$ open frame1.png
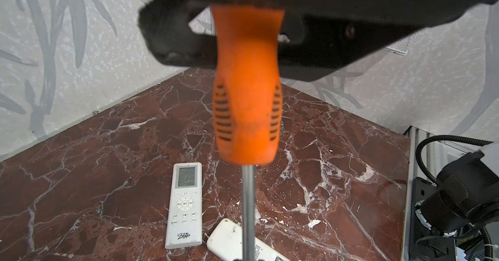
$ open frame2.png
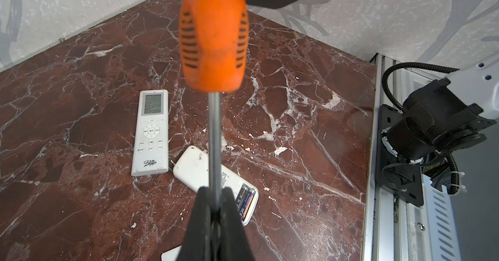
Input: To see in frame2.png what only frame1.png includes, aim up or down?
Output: Up
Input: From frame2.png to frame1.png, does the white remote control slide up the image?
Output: No
